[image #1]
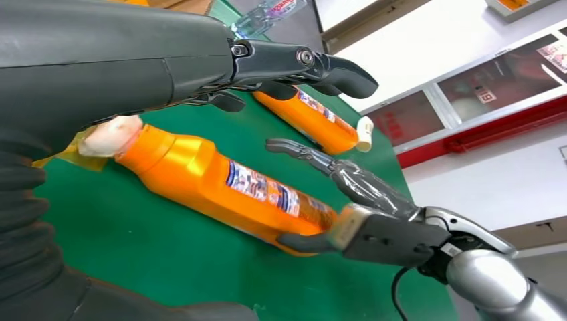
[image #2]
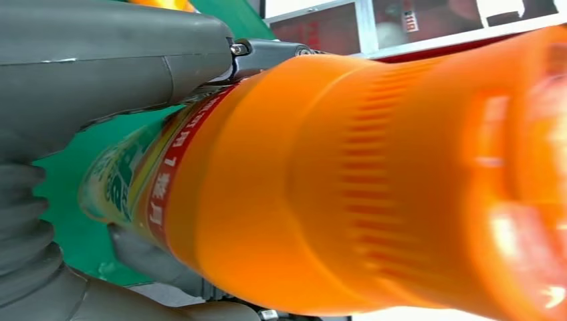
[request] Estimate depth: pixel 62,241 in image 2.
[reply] 30.5cm
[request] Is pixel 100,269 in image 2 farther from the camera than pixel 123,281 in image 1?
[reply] yes
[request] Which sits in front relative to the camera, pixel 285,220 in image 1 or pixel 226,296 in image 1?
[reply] pixel 226,296 in image 1
